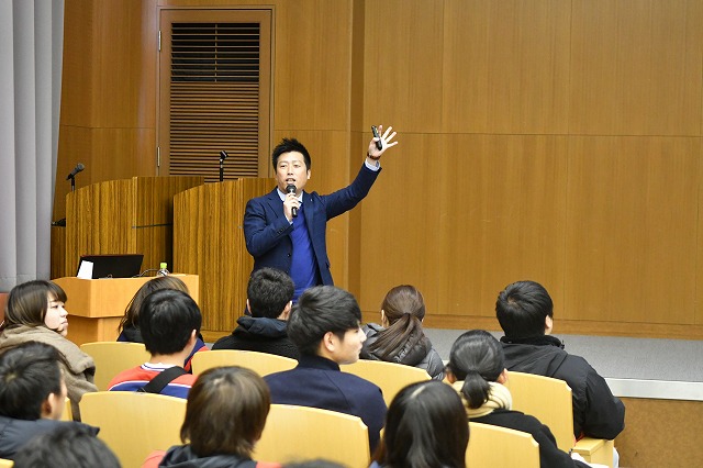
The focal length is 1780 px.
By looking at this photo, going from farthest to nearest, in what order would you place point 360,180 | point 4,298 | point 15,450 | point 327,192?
point 327,192 > point 4,298 > point 360,180 > point 15,450

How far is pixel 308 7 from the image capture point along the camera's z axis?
14.4 metres

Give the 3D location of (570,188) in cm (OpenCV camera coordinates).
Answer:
(182, -38, 1473)

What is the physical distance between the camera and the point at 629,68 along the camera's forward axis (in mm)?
14545

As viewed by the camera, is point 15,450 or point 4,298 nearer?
point 15,450

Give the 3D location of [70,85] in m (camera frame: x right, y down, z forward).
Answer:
(-2.31, -1.23, 14.63)

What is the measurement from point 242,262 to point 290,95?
8.03ft

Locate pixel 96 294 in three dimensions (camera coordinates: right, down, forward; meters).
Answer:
(-1.44, 0.34, 10.00)

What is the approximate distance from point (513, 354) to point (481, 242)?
820 centimetres

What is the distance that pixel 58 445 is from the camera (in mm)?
2874

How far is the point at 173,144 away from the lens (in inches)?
590

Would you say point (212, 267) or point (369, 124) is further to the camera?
point (369, 124)

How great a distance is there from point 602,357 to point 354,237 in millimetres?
3228

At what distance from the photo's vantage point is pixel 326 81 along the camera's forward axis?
14364 millimetres

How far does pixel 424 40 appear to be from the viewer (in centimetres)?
1499

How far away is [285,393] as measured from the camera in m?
5.19

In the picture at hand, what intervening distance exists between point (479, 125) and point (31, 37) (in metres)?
4.55

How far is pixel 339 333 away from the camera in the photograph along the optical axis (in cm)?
541

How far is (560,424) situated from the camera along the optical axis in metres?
6.19

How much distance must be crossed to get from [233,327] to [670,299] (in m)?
4.04

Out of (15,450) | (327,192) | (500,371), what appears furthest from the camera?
(327,192)

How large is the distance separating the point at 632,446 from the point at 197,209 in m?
3.88

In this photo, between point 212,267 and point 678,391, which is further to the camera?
point 212,267
